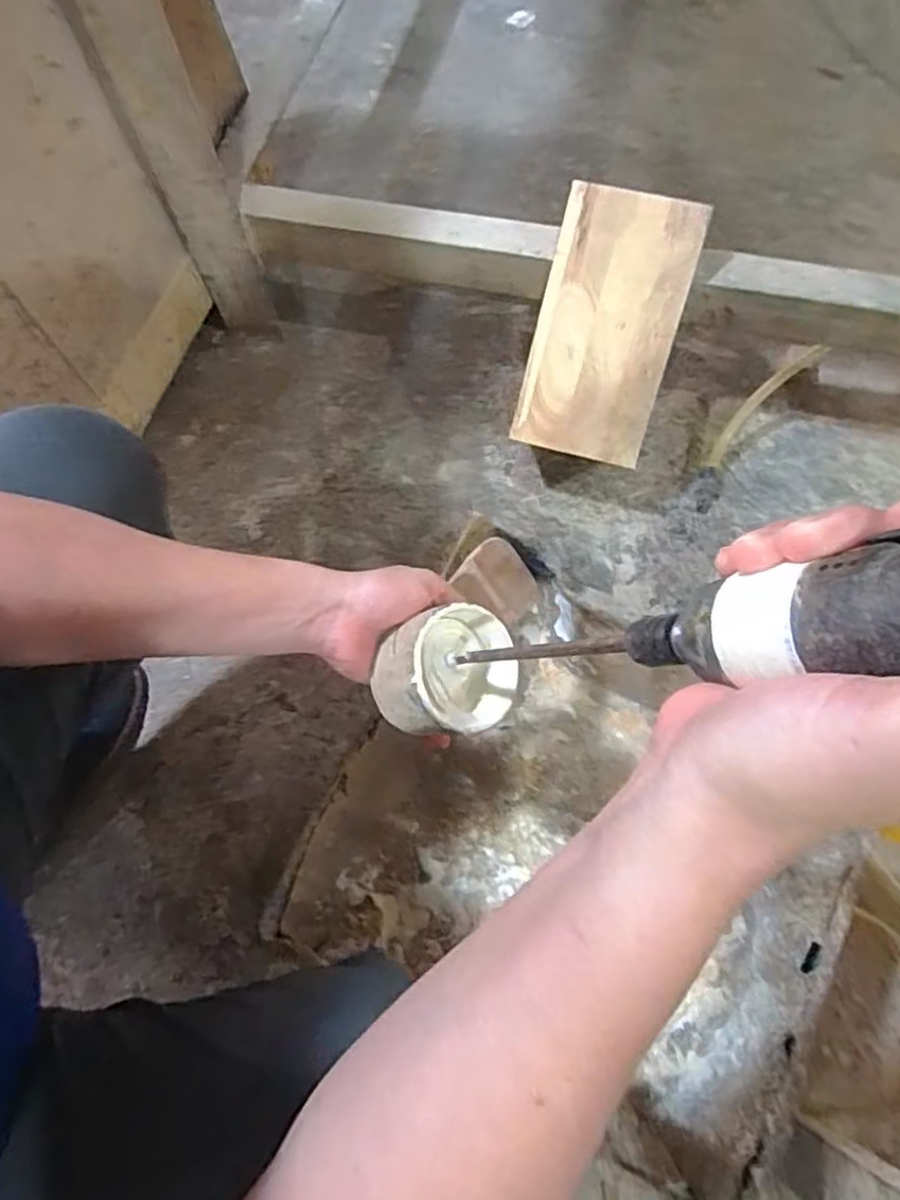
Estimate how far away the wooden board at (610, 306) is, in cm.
66.7
